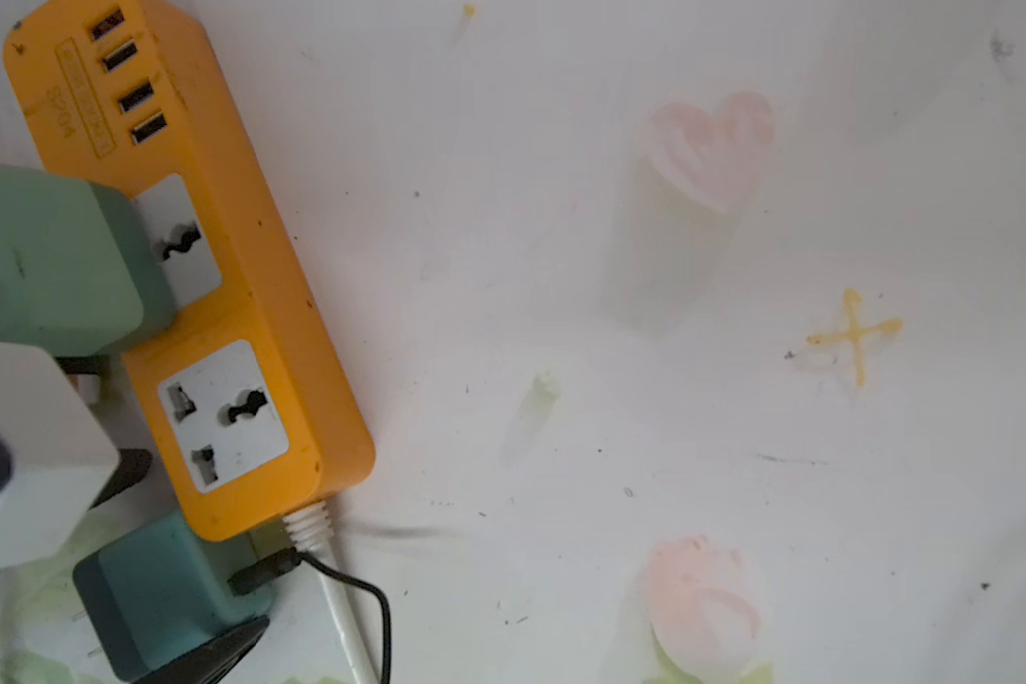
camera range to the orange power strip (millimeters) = 210
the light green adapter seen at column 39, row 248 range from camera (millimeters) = 162
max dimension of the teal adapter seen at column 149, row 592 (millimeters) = 56
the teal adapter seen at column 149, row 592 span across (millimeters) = 38
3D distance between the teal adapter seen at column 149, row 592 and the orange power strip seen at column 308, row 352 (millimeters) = 86
